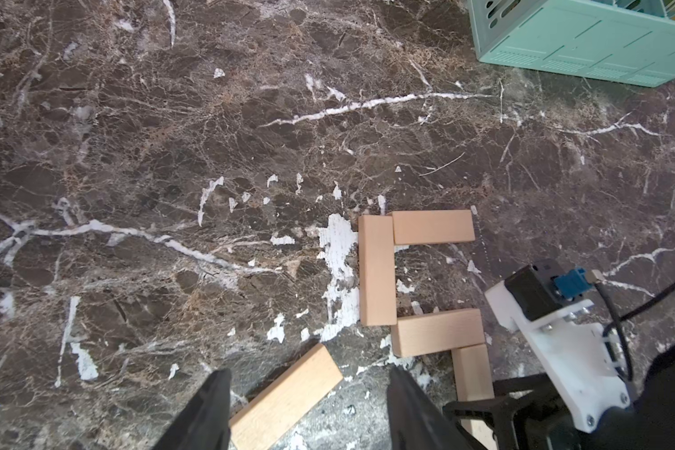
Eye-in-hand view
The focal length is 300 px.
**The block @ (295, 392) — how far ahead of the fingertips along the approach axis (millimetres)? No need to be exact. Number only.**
84

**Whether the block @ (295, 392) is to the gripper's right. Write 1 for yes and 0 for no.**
0

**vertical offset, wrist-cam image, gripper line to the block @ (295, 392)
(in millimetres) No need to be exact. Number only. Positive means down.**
+126

